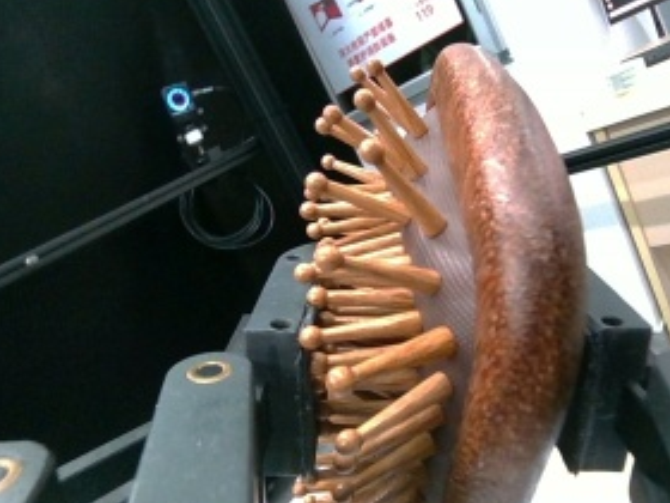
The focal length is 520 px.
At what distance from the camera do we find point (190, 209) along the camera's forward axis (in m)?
1.451

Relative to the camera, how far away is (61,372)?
1220 millimetres

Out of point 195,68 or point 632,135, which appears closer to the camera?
point 632,135

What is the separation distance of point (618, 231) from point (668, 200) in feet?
0.461

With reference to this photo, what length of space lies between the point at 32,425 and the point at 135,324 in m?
0.298

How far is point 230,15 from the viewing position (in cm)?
141.6

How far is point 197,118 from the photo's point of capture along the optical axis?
1.439 meters

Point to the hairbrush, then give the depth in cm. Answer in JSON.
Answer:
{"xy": [498, 276], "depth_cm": 6.8}

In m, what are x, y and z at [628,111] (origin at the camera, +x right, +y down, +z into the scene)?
(0.664, -0.317, 1.121)

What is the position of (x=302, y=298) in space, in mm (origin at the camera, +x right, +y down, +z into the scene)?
(-6, 8, 94)

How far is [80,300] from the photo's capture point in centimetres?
125.7

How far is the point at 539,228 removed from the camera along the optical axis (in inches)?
2.65

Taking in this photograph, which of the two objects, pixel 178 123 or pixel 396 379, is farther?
pixel 178 123

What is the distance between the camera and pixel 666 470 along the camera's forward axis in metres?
0.068

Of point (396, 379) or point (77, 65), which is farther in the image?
point (77, 65)

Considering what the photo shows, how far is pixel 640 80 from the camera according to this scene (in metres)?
1.116

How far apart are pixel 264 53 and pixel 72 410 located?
3.348ft

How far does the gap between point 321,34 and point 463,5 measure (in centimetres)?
45.6
